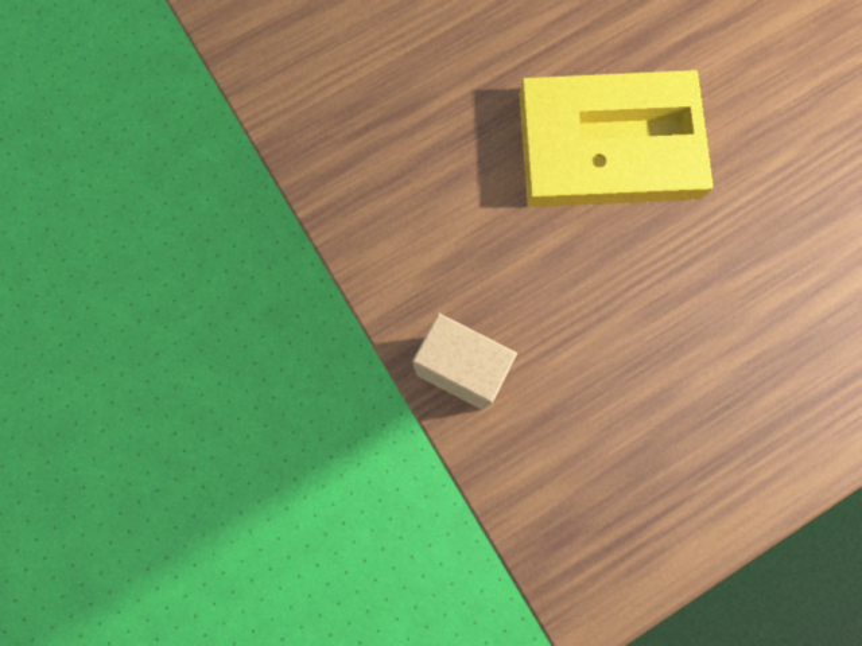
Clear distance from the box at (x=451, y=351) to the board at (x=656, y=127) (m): 0.085
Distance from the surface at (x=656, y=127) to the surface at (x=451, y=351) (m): 0.186
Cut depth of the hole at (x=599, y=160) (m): 0.004
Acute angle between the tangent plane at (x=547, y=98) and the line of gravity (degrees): 90
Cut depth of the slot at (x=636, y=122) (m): 0.014
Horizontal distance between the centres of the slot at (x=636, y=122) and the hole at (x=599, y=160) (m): 0.030
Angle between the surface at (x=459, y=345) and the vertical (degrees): 90
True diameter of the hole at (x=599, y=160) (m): 0.008
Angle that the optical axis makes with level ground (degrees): 79
